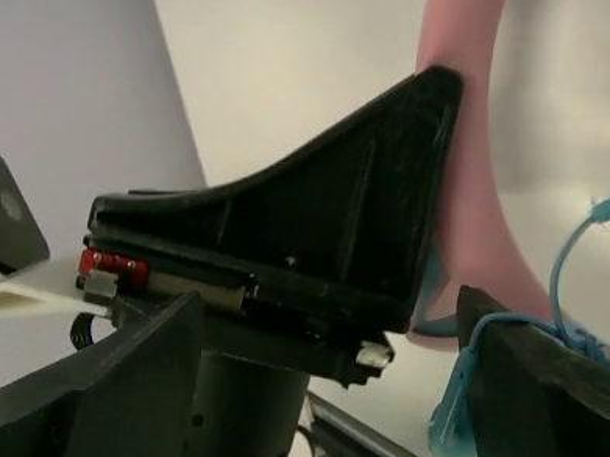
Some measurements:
[request] Does point <245, 99> lie farther from the camera than point <362, 342>?
[reply] Yes
[request] What depth does the camera see point <401, 351> at (centimeters)?
[reply] 38.5
[request] So how far away from us is point <354, 83> in this picture (centimeters)?
[reply] 33.4
[request] What distance separates point <401, 351> from point <72, 81> (centimeters)?
[reply] 41.5
